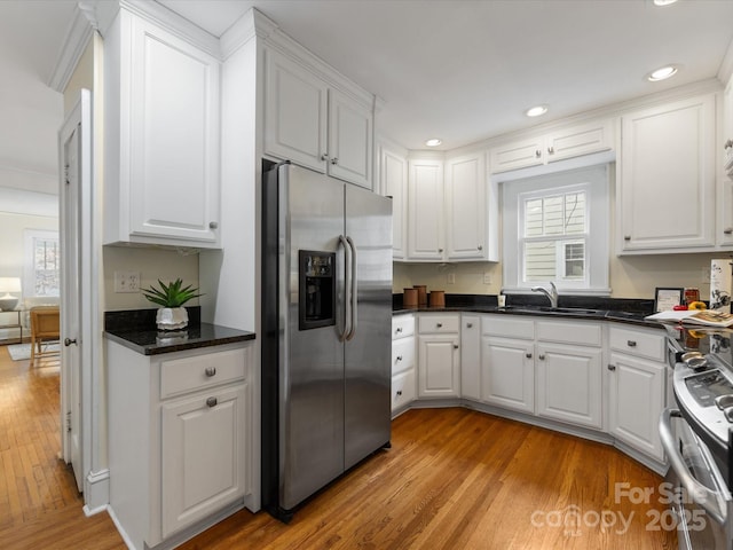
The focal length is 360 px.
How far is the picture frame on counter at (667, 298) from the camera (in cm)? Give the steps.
Opposite edges: (654, 299), (683, 299)
Real size: about 20.9 cm
Size in pixels = 683 - 654 = 29 px
Depth = focal length * real size / size in pixels = 360 * 20.9 / 29 = 259.4 cm
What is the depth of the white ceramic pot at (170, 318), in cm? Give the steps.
Opposite edges: (155, 318), (188, 318)
Real size: about 16.7 cm
Size in pixels = 188 - 155 = 33 px
Depth = focal length * real size / size in pixels = 360 * 16.7 / 33 = 182.2 cm
